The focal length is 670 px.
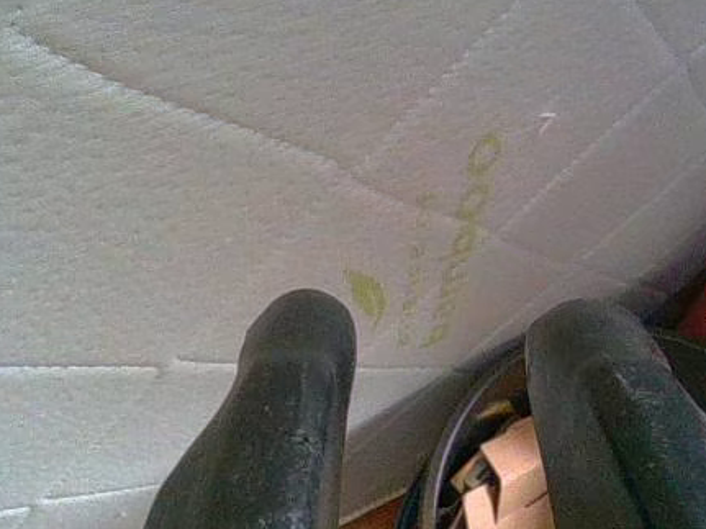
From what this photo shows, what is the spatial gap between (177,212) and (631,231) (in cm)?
25.9

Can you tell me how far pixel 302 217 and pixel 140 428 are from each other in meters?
0.125

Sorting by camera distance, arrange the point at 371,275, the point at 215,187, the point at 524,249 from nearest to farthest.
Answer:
1. the point at 215,187
2. the point at 371,275
3. the point at 524,249

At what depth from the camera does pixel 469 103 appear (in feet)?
0.680

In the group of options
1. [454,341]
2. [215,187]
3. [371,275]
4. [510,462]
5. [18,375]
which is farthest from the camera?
[510,462]

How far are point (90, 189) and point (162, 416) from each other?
136mm

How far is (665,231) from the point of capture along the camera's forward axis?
14.83 inches

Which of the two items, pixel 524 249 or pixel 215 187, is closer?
pixel 215 187

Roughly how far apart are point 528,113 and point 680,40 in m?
0.063

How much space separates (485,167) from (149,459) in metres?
0.196

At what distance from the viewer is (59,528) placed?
320mm

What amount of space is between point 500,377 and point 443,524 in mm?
116

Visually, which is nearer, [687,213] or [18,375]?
[18,375]

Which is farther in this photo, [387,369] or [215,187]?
[387,369]

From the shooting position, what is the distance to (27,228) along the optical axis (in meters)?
0.170

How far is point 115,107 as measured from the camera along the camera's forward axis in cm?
15.4

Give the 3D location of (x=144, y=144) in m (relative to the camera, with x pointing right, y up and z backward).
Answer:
(-0.050, 0.029, -0.166)

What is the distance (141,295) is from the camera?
0.211 m

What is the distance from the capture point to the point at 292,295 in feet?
0.333

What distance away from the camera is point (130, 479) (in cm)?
31.0

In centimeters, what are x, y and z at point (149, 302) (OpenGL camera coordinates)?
(-6.4, -1.2, -21.4)

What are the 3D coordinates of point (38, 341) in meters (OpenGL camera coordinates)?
(-0.095, -0.023, -0.206)

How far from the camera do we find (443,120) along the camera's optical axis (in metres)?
0.208
